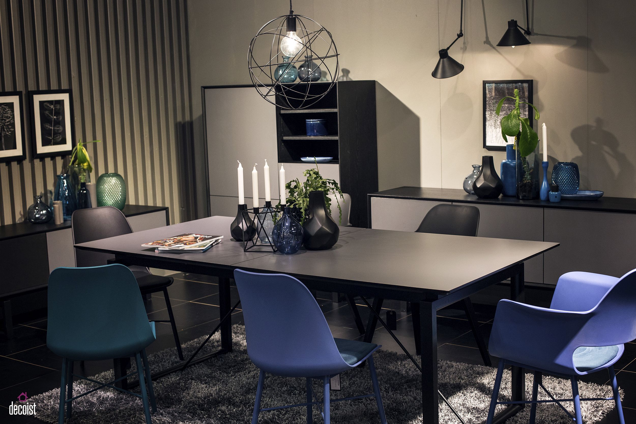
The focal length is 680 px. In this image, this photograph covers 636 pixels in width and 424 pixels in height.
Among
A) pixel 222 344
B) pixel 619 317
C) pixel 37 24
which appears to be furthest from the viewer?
pixel 37 24

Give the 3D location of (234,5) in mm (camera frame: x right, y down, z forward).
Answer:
(-814, -2023, 6672)

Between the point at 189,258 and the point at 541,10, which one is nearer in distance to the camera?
the point at 189,258

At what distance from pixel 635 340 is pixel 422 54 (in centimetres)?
275

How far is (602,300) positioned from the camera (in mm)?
2473

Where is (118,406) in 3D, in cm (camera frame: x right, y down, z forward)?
(-102, 99, 347)

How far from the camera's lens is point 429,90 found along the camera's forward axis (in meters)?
5.65

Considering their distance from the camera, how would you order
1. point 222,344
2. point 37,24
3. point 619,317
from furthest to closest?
point 37,24 → point 222,344 → point 619,317

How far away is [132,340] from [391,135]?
137 inches

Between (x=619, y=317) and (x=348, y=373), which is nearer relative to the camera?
(x=619, y=317)

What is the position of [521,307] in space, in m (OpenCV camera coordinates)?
(0.77, 0.36, 2.57)

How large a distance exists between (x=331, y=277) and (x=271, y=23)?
4.38 meters

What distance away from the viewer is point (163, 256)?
11.1 feet

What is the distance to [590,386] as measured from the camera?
3.53 m

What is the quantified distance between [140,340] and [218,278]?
255 centimetres

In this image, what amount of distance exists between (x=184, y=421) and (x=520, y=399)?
64.0 inches

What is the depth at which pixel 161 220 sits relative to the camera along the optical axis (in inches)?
236

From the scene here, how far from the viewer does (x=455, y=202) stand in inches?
202

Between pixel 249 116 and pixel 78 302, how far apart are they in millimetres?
3579

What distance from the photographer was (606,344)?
2557mm

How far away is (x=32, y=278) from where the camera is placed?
499 centimetres

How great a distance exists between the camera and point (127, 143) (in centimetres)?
634
